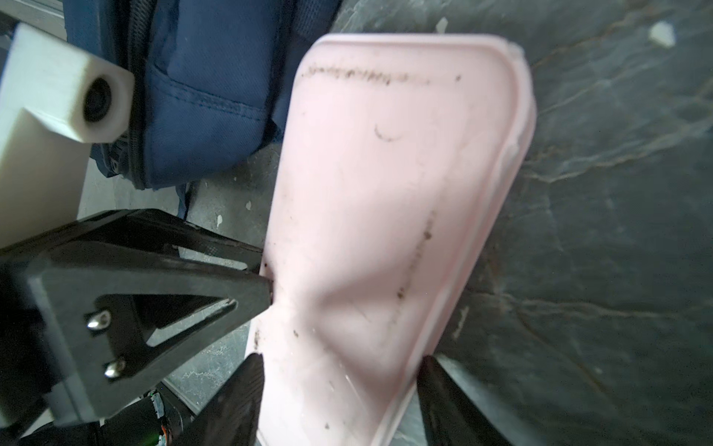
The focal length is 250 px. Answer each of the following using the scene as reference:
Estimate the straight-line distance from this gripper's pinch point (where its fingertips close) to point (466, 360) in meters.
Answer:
0.050

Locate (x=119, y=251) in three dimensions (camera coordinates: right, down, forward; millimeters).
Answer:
(-82, 10, 92)

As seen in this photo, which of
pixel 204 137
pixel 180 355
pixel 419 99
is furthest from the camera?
pixel 204 137

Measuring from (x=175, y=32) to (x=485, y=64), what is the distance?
0.113 metres

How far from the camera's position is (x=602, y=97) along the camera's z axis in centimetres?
7.0

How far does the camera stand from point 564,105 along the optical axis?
0.246ft

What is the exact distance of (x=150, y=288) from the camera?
9.2cm

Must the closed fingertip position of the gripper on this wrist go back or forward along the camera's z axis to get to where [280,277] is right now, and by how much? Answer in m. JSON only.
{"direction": "forward", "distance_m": 0.028}

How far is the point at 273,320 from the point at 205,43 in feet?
0.393

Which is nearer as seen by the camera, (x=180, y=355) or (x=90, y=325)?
(x=90, y=325)

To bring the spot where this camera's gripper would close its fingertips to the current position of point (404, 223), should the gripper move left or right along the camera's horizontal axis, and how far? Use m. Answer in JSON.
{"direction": "right", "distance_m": 0.021}

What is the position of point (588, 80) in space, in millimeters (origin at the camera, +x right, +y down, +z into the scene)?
(70, -38, 71)

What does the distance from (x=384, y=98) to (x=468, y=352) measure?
3.71 inches

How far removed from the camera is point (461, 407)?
71mm

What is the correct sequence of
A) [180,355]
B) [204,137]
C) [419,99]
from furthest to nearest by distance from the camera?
[204,137] → [180,355] → [419,99]

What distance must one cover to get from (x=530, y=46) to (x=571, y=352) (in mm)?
91

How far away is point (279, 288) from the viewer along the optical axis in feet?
0.405

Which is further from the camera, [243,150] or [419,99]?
[243,150]

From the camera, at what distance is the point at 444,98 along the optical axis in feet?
0.235

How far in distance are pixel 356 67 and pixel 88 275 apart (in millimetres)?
110

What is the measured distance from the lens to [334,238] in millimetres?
99

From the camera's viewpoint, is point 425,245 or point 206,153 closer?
point 425,245

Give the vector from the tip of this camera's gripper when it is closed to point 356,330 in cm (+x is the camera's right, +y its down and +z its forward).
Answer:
(0.6, -1.2, 0.0)

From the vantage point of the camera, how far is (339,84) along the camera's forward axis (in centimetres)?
9.1

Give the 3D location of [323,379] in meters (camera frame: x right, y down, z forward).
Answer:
(-0.008, 0.063, 0.107)

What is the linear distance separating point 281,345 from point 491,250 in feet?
0.339

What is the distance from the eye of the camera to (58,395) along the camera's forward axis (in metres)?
0.086
